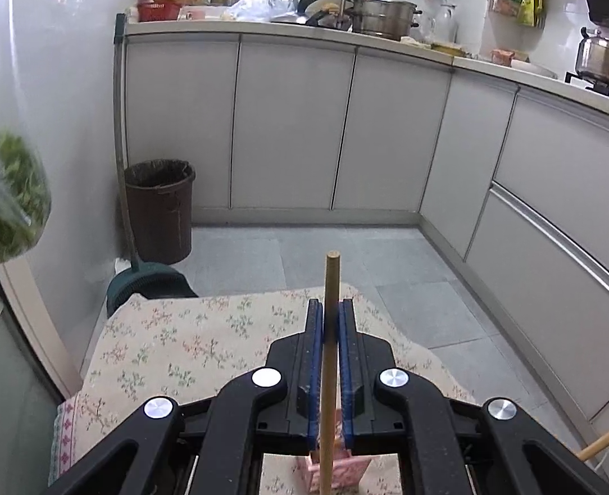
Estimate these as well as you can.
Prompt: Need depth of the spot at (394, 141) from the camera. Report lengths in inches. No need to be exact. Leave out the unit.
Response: 50

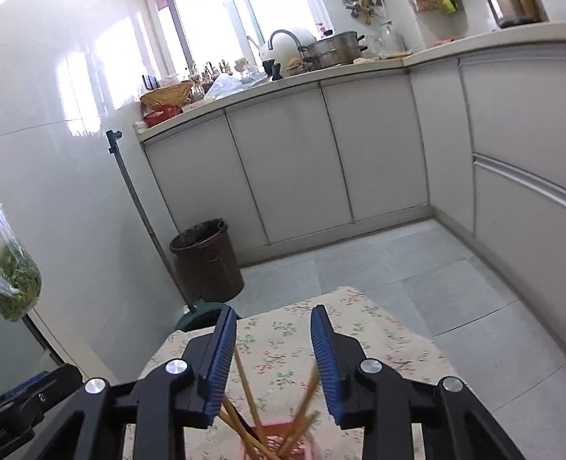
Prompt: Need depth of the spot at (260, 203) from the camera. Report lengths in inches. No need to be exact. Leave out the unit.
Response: 48

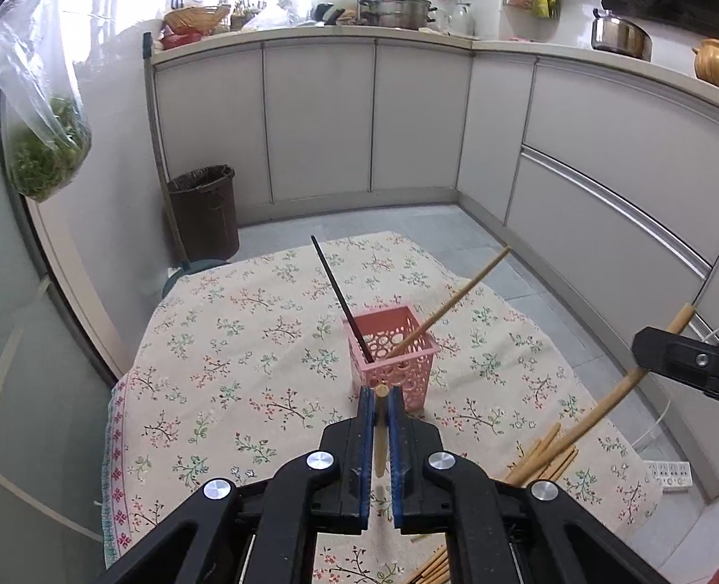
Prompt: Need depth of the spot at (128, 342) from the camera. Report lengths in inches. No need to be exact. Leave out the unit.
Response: 26

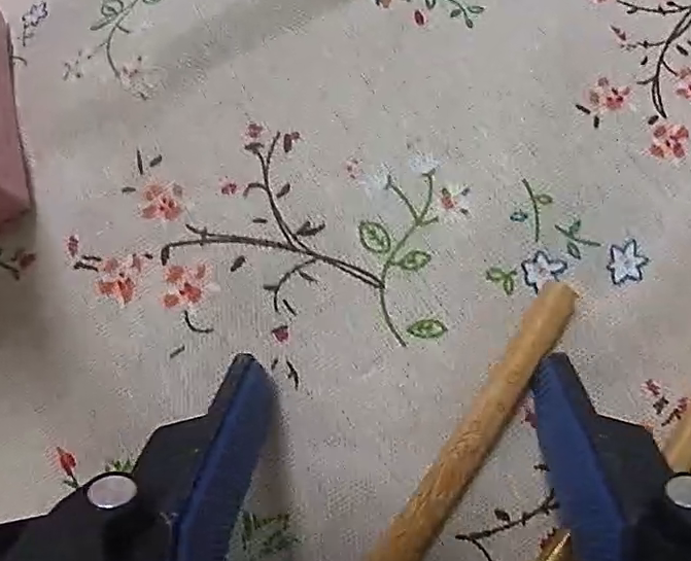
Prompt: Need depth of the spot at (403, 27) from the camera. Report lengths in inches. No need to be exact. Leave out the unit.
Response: 6

